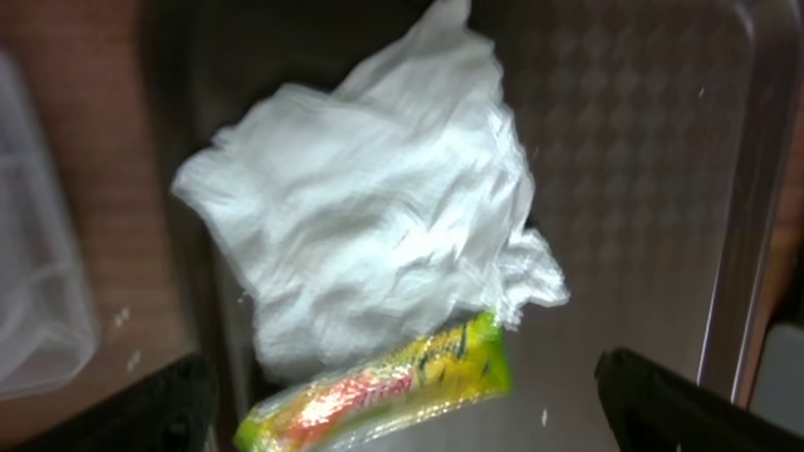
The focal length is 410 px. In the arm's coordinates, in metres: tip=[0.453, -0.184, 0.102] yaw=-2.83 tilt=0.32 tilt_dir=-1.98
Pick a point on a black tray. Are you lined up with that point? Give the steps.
Black tray: pixel (651, 82)
Going straight down, the gripper lands at: (360, 260)
Offset right in the picture ≈ 0.148 m
Offset up in the picture ≈ 0.082 m
Picture right, in the arm's axes = (cos(yaw), sin(yaw)) = (cos(-2.83), sin(-2.83)) = (-0.952, -0.307)
Picture up, in the arm's axes = (-sin(yaw), cos(yaw)) = (0.307, -0.952)
Move = offset right * picture right + offset up * picture up = 0.148 * (-0.952, -0.307) + 0.082 * (0.307, -0.952) = (-0.116, -0.123) m
New position = tip + move = (0.453, -0.184) + (-0.116, -0.123) = (0.337, -0.307) m
Distance to move = sqrt((-0.116)^2 + (-0.123)^2) = 0.169 m
Lined up (within 0.02 m)? 0.169 >= 0.02, so no
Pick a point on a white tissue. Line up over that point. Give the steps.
White tissue: pixel (358, 193)
Going straight down, the gripper lands at: (360, 260)
Offset right in the picture ≈ 0.000 m
Offset up in the picture ≈ 0.028 m
Picture right, in the arm's axes = (cos(yaw), sin(yaw)) = (cos(-2.83), sin(-2.83)) = (-0.952, -0.307)
Picture up, in the arm's axes = (-sin(yaw), cos(yaw)) = (0.307, -0.952)
Move = offset right * picture right + offset up * picture up = 0.000 * (-0.952, -0.307) + 0.028 * (0.307, -0.952) = (0.009, -0.027) m
New position = tip + move = (0.453, -0.184) + (0.009, -0.027) = (0.462, -0.211) m
Distance to move = sqrt(0.009^2 + (-0.027)^2) = 0.028 m
Lined up already (within 0.02 m)? 0.028 >= 0.02, so no
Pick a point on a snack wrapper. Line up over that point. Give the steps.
Snack wrapper: pixel (445, 372)
Going straight down, the gripper lands at: (360, 260)
Offset right in the picture ≈ 0.040 m
Offset up in the picture ≈ -0.058 m
Picture right, in the arm's axes = (cos(yaw), sin(yaw)) = (cos(-2.83), sin(-2.83)) = (-0.952, -0.307)
Picture up, in the arm's axes = (-sin(yaw), cos(yaw)) = (0.307, -0.952)
Move = offset right * picture right + offset up * picture up = 0.040 * (-0.952, -0.307) + (-0.058) * (0.307, -0.952) = (-0.056, 0.043) m
New position = tip + move = (0.453, -0.184) + (-0.056, 0.043) = (0.397, -0.141) m
Distance to move = sqrt((-0.056)^2 + 0.043^2) = 0.071 m
Lined up already (within 0.02 m)? 0.071 >= 0.02, so no
